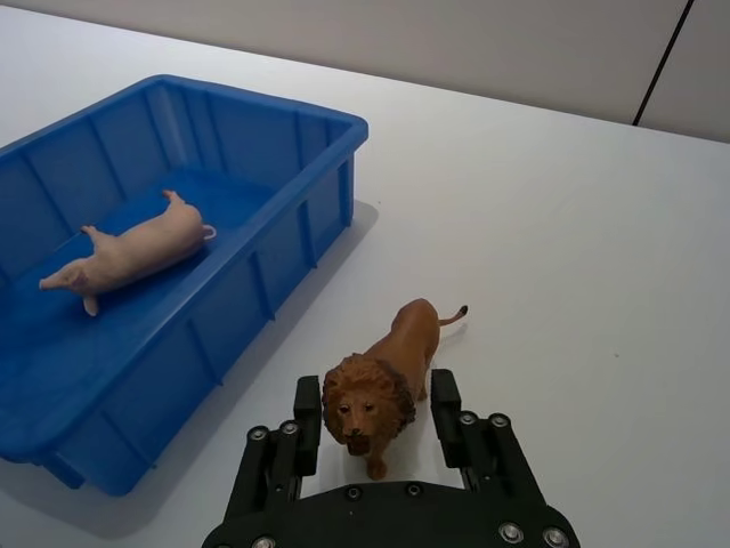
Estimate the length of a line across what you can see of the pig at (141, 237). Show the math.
Physical size ~ 8.7 cm
Opposite edges: (60, 289), (192, 205)
Size in the image = sqrt((192 - 60)**2 + (289 - 205)**2) = 156 px
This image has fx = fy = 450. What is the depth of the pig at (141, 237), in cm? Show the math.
Depth = focal length * physical size / size in the image = 450 * 8.7 / 156 = 25.1 cm
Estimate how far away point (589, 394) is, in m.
0.226
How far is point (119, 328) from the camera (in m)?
0.252
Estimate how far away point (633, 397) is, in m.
0.224
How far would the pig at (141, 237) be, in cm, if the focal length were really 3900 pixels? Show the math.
Depth = focal length * physical size / size in the image = 3900 * 8.7 / 156 = 217.5 cm
